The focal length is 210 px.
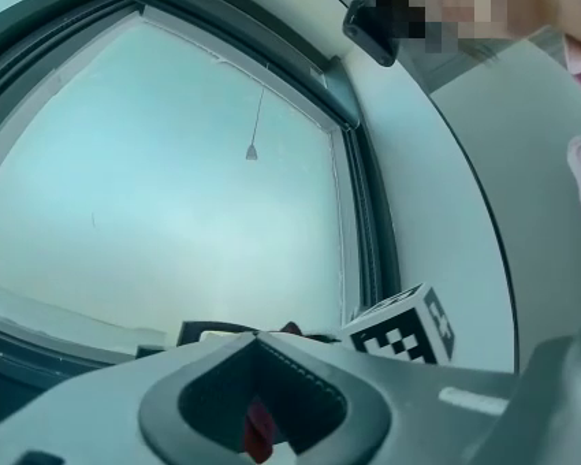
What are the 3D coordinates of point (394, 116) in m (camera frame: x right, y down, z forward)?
(0.384, -0.406, 0.673)

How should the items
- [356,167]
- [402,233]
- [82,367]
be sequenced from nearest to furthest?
[82,367], [402,233], [356,167]

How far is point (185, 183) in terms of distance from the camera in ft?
1.02

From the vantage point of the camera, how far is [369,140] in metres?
0.69

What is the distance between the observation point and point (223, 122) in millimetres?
411

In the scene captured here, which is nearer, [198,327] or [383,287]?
[198,327]

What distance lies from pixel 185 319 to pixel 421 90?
94.2cm

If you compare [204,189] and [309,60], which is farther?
[309,60]

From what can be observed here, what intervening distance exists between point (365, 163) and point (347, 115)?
7.32 inches

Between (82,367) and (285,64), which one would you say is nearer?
(82,367)

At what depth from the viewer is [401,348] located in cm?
13.0

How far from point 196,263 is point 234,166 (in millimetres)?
214

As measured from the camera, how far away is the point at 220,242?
0.33 m

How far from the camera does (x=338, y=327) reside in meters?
0.48

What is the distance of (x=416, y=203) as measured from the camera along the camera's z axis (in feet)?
1.81

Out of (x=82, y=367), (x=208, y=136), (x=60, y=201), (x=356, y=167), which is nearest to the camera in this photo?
(x=82, y=367)

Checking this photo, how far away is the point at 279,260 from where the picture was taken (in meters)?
0.41

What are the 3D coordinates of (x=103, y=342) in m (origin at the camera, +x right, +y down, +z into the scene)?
(-0.218, 0.137, 0.168)

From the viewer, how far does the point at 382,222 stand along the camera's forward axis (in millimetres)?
559

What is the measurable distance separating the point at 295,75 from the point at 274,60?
7.9 cm

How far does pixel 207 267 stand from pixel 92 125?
1.003ft

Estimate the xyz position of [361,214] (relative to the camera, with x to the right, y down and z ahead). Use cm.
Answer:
(19.5, -5.0, 56.7)

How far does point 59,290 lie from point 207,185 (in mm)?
276
